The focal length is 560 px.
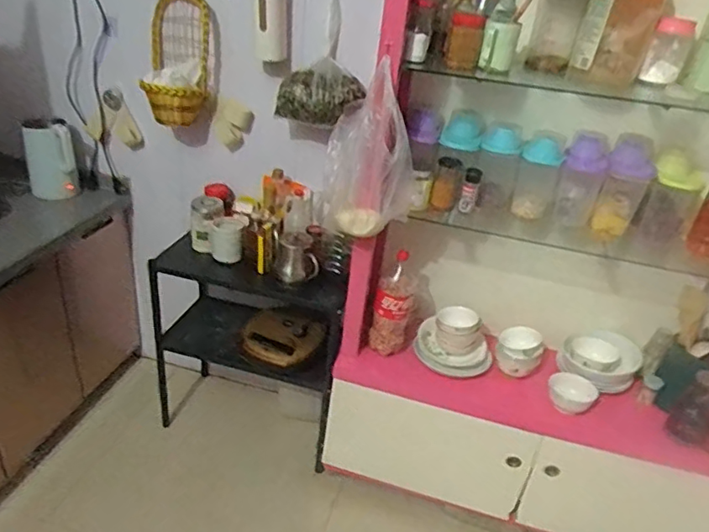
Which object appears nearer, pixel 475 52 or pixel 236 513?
pixel 475 52

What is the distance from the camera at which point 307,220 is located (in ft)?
5.54

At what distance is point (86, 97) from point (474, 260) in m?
1.52

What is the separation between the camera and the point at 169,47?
1.68 m

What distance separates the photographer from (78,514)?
140.2cm

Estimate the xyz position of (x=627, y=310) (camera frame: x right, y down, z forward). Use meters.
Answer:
(0.760, 0.128, 1.608)

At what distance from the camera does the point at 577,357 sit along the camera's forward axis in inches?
62.40

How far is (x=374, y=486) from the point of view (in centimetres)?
173.1

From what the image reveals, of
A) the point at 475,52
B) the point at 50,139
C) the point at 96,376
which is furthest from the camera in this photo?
the point at 96,376

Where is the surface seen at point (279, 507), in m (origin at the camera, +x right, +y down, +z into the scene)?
(-0.246, 0.790, 1.783)

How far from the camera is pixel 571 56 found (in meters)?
1.32

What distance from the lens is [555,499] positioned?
1.54 metres

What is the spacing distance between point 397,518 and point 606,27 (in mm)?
1408

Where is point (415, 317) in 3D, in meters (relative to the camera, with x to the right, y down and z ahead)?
(0.188, 0.162, 1.753)

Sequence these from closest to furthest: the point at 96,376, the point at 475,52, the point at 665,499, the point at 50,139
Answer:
the point at 475,52 → the point at 665,499 → the point at 50,139 → the point at 96,376

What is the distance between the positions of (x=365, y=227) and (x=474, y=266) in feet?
1.65

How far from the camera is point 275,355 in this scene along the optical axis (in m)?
1.63

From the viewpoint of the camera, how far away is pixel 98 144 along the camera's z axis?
1.80m

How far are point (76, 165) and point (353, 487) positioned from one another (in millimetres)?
1334

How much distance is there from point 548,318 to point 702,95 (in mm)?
713

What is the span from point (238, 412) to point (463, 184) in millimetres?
1128

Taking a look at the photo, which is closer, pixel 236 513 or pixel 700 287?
pixel 700 287

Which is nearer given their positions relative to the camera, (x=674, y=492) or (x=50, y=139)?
(x=674, y=492)
